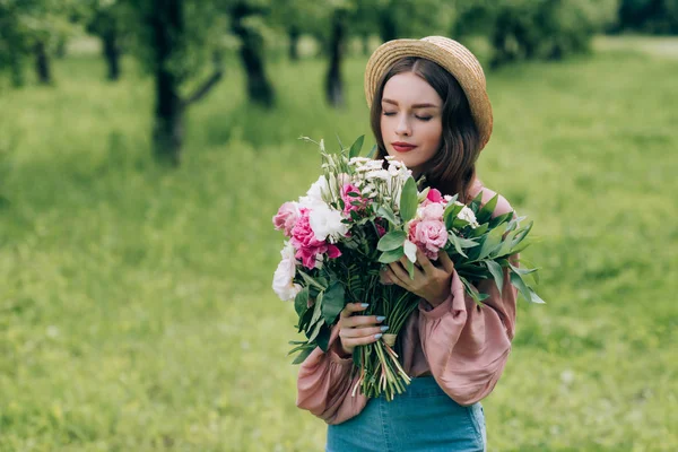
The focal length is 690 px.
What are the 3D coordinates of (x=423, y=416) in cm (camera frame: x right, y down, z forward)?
(27, 62, 226)

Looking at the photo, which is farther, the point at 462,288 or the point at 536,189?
the point at 536,189

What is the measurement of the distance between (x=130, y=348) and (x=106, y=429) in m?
1.10

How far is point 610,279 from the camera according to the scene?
692cm

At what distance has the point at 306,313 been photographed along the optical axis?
88.3 inches

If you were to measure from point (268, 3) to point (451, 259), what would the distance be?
935 cm

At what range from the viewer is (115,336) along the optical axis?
561 centimetres

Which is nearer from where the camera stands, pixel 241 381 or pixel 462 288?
pixel 462 288

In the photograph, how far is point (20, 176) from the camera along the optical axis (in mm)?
9289

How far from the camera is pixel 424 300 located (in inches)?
87.1

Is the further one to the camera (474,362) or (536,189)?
(536,189)

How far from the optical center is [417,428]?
7.41 ft

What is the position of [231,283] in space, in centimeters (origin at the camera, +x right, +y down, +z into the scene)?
(-106, 56, 680)

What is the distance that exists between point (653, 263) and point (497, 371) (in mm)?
5641

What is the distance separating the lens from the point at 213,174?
31.2 feet

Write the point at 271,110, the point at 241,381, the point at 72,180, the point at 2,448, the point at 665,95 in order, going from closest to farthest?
1. the point at 2,448
2. the point at 241,381
3. the point at 72,180
4. the point at 271,110
5. the point at 665,95

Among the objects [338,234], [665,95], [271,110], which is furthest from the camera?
[665,95]

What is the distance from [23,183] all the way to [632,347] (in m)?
7.45

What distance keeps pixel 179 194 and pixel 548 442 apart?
581cm

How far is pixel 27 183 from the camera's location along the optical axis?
29.7 ft

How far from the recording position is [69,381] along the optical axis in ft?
15.9

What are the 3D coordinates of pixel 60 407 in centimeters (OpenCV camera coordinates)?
(-181, 118, 452)

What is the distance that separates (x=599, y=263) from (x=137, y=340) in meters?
4.62
